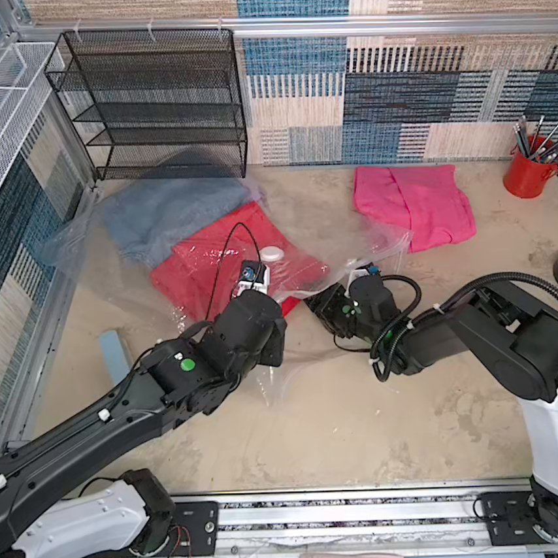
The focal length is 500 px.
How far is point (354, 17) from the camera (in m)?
0.967
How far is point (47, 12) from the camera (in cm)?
94.1
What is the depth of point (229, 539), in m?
0.744
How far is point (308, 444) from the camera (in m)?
0.826
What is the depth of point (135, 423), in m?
0.491
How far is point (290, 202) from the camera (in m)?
1.120
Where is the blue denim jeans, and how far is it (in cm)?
(148, 217), 105.0 cm
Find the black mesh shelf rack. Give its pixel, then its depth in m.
(142, 102), 1.115 m
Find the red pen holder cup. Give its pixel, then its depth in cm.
(534, 161), 107.3 cm
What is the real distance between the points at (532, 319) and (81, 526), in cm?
55.6
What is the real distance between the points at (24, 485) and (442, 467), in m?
0.622
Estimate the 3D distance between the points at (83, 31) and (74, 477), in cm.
78.8
